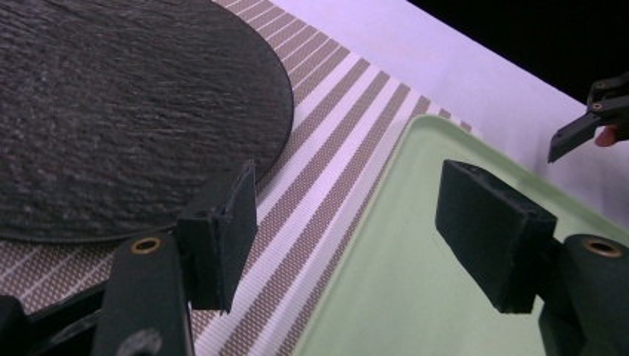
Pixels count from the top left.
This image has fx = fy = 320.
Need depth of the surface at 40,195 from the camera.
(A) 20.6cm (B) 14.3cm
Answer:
B
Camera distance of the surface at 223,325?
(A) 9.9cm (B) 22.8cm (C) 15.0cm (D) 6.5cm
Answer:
C
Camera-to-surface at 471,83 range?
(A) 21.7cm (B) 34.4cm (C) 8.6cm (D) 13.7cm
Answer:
B
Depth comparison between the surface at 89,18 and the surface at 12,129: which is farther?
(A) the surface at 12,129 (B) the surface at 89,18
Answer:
B
